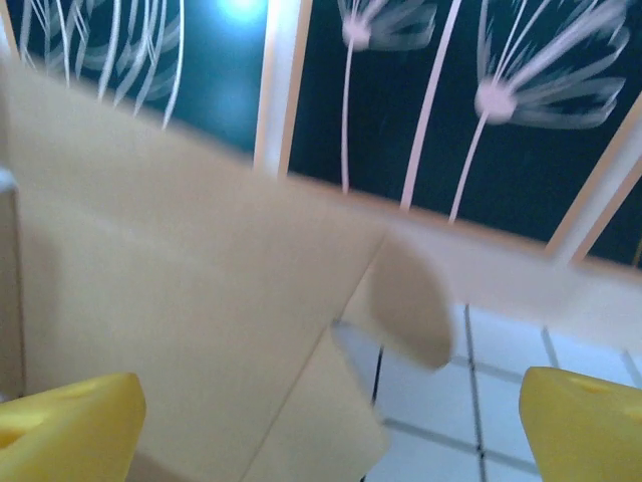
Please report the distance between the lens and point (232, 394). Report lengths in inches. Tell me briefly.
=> Roughly 7.2 inches from the viewpoint.
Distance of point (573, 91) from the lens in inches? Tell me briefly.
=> Looks like 14.2 inches.
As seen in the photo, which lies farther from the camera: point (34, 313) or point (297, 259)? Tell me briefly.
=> Point (34, 313) lies farther out.
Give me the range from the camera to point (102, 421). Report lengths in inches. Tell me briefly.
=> 3.1 inches from the camera.
